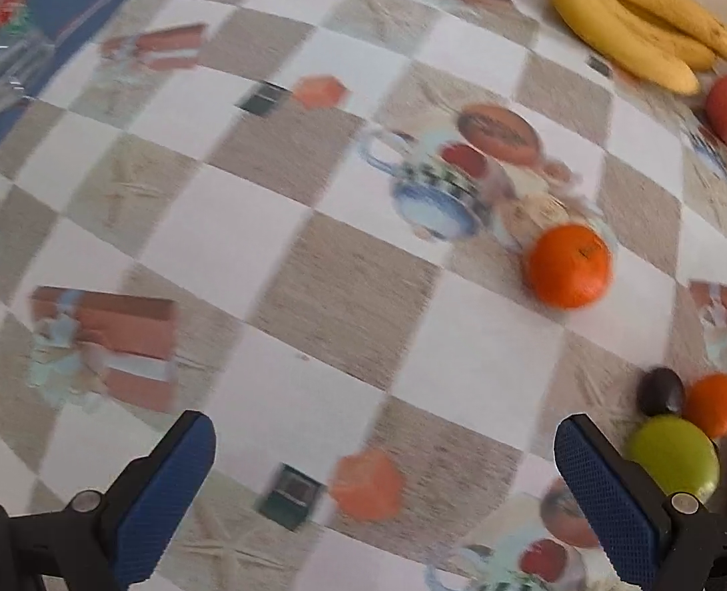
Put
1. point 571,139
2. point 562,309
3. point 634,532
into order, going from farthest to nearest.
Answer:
point 571,139 → point 562,309 → point 634,532

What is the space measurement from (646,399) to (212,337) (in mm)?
204

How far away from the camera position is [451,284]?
0.594ft

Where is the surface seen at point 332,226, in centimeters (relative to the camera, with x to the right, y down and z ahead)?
(-1.4, -3.1, 18.6)

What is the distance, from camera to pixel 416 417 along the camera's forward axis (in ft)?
0.53

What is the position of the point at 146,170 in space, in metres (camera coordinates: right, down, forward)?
(-0.118, -0.067, 0.191)

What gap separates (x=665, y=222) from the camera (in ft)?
0.66

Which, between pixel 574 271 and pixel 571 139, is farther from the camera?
pixel 571 139

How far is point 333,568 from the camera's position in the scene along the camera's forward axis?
140 mm

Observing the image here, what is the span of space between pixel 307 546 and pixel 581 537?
12.4cm

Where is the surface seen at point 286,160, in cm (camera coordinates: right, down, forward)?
(-3.9, -6.8, 19.6)

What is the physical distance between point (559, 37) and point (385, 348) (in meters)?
0.27

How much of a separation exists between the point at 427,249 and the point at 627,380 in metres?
0.12

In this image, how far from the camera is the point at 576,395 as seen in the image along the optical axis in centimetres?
16.8

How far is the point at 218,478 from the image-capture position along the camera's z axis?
14.9cm

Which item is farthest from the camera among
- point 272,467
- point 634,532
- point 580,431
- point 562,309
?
point 562,309

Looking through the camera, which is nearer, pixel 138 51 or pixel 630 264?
pixel 630 264

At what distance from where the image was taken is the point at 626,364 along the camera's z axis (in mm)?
174

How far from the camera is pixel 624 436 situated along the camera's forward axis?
163 millimetres

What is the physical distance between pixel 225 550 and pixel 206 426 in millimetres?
83

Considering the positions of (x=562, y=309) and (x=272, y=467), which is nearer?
(x=272, y=467)

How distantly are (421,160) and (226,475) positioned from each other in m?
0.17

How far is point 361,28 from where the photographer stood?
0.746 feet
